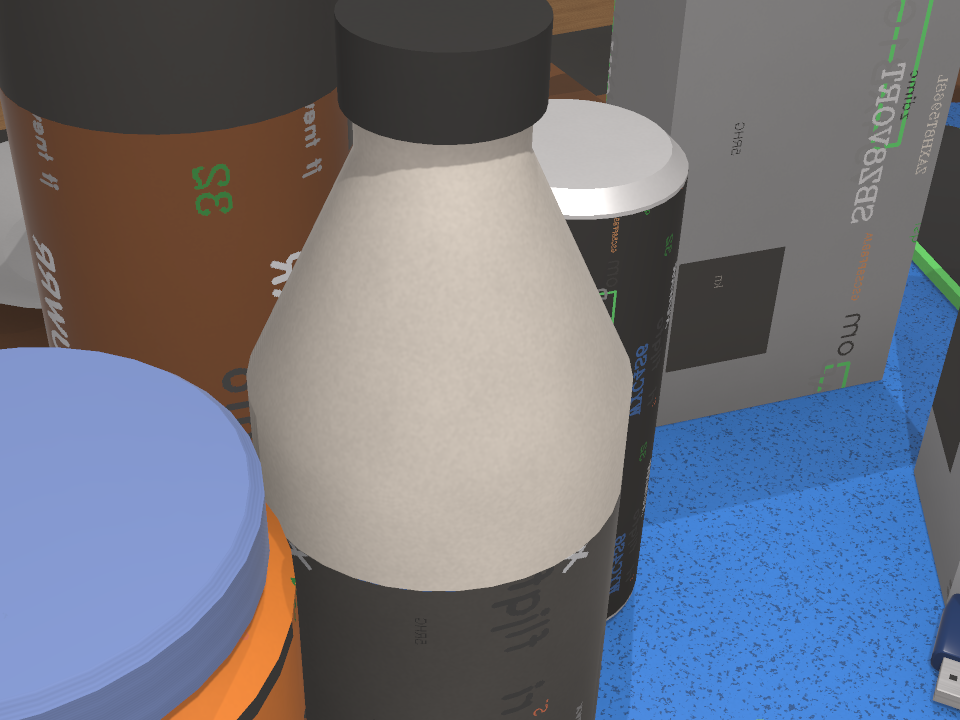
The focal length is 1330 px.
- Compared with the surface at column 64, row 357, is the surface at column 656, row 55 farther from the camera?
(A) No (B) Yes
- (B) Yes
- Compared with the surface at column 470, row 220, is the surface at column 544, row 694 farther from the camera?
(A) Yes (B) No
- (A) Yes
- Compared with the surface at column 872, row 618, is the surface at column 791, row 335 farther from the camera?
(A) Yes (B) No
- (A) Yes
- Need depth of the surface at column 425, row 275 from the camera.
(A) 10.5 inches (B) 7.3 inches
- (B) 7.3 inches
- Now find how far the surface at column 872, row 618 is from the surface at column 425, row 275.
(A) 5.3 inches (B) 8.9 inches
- (B) 8.9 inches
